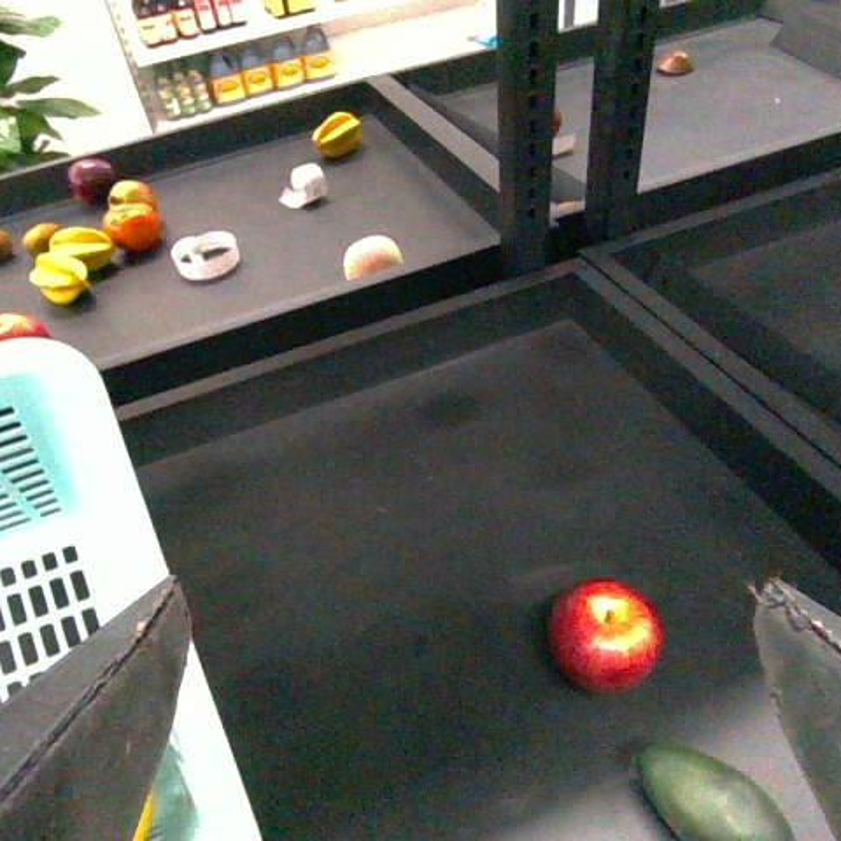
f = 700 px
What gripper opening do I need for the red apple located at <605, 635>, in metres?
Best guess: 0.082 metres.
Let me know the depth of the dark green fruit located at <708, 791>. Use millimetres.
Roughly 432 millimetres.
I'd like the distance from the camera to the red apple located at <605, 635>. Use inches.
Looks like 19.5 inches.
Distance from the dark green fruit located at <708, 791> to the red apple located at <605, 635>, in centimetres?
Approximately 11.1 centimetres.
